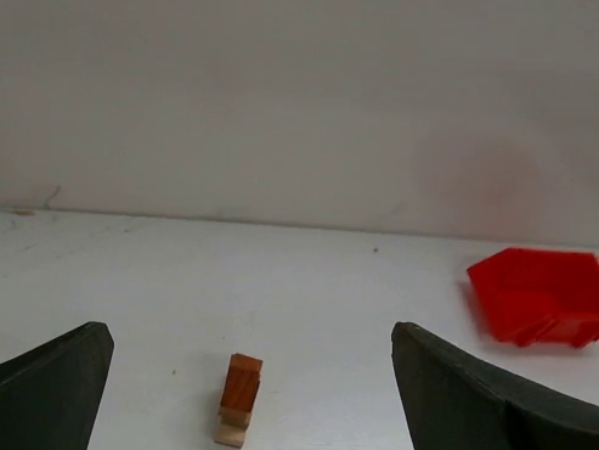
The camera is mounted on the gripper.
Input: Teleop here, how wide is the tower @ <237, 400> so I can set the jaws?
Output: 1.3 in
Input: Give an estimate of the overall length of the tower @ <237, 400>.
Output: 3.8 in
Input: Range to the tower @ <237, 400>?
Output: 18.2 in
